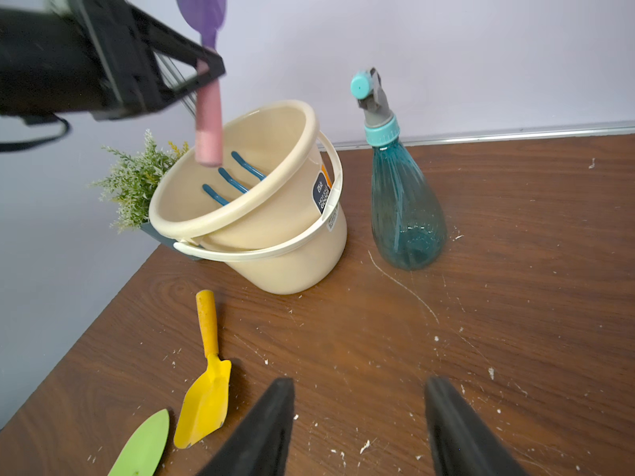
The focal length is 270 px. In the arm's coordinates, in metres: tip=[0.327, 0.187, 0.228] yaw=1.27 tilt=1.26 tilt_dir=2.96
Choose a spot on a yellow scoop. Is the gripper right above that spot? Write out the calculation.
Yellow scoop: pixel (206, 399)
Where the gripper would land: (424, 468)
Error right in the picture ≈ -0.261 m
Error up in the picture ≈ 0.069 m
Picture right, in the arm's axes = (cos(yaw), sin(yaw)) = (cos(1.27), sin(1.27)) = (0.296, 0.955)
Picture up, in the arm's axes = (-sin(yaw), cos(yaw)) = (-0.955, 0.296)
Move = error right * picture right + error up * picture up = -0.261 * (0.296, 0.955) + 0.069 * (-0.955, 0.296) = (-0.143, -0.229) m
New position = tip + move = (0.327, 0.187) + (-0.143, -0.229) = (0.184, -0.042) m
Distance to move = sqrt((-0.143)^2 + (-0.229)^2) = 0.270 m
Lined up (within 0.02 m)? 0.270 >= 0.02, so no
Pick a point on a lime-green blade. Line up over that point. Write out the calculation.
Lime-green blade: pixel (137, 460)
Where the gripper would land: (424, 468)
Error right in the picture ≈ -0.344 m
Error up in the picture ≈ 0.014 m
Picture right, in the arm's axes = (cos(yaw), sin(yaw)) = (cos(1.27), sin(1.27)) = (0.296, 0.955)
Picture up, in the arm's axes = (-sin(yaw), cos(yaw)) = (-0.955, 0.296)
Move = error right * picture right + error up * picture up = -0.344 * (0.296, 0.955) + 0.014 * (-0.955, 0.296) = (-0.115, -0.324) m
New position = tip + move = (0.327, 0.187) + (-0.115, -0.324) = (0.212, -0.137) m
Distance to move = sqrt((-0.115)^2 + (-0.324)^2) = 0.344 m
Already lined up (within 0.02 m)? 0.344 >= 0.02, so no
